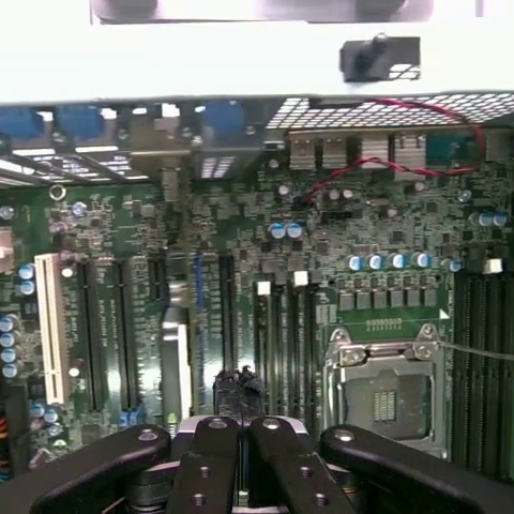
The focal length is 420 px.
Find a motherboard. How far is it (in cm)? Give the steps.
Location: (326, 291)
Edges: (1, 329), (504, 292)
Apparent size = √((504 - 1)² + (329 - 292)²) = 504 px
Actual size ≈ 30.1 cm
Depth = focal length × actual size / apparent size = 420 × 30.1 / 504 = 25.1 cm
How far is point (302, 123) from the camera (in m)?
0.200
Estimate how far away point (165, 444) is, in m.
0.098
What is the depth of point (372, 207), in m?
0.250
